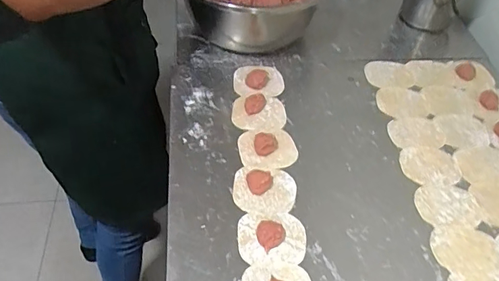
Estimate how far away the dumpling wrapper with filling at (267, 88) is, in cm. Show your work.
Endpoints: (232, 81), (284, 82)
Physical size ≈ 8.9 cm
Size in the image = √((284 - 232)² + (82 - 81)²) = 52 px
Focal length ≈ 430 px
Depth = focal length × physical size / size in the image = 430 × 8.9 / 52 = 73.6 cm
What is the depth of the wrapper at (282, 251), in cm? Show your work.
Endpoints: (237, 239), (306, 239)
Physical size ≈ 8.8 cm
Size in the image = 306 - 237 = 69 px
Depth = focal length × physical size / size in the image = 430 × 8.8 / 69 = 54.8 cm
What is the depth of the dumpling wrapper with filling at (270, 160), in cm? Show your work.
Endpoints: (238, 150), (297, 148)
Physical size ≈ 8.8 cm
Size in the image = √((297 - 238)² + (150 - 148)²) = 59 px
Depth = focal length × physical size / size in the image = 430 × 8.8 / 59 = 64.1 cm
